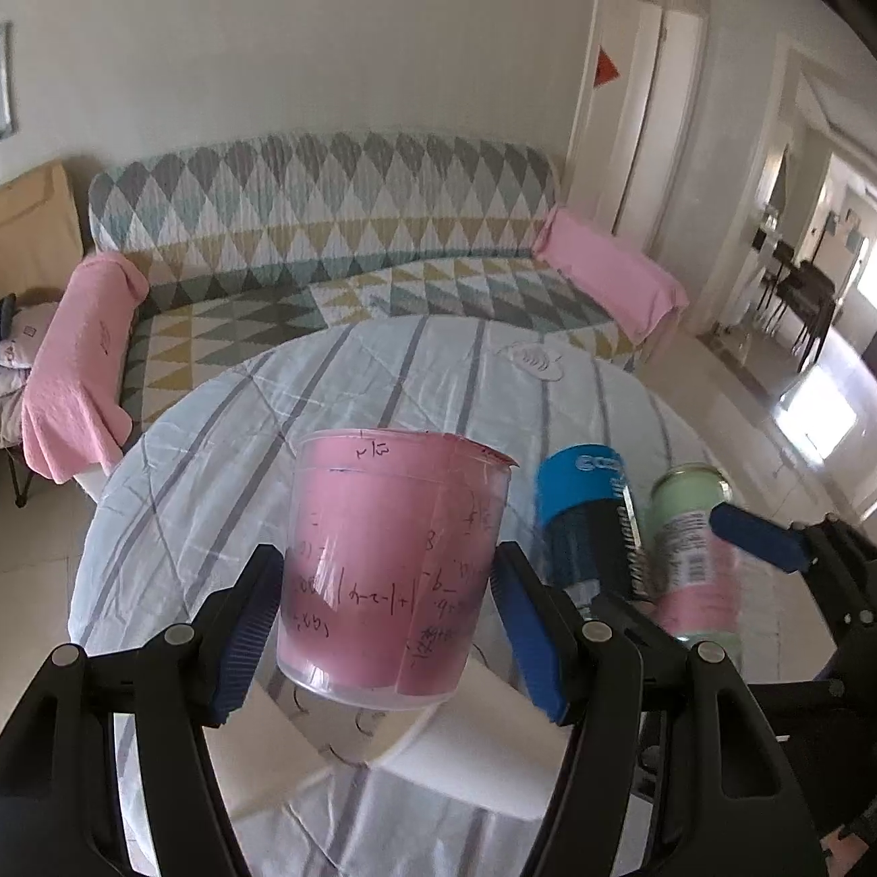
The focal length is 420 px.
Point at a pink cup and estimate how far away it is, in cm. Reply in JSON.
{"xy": [394, 519], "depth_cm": 9.3}
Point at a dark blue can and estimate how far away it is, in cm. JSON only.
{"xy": [586, 516], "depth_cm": 21.3}
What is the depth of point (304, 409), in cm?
32.4
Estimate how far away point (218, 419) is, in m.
0.309
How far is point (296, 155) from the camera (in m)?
0.965
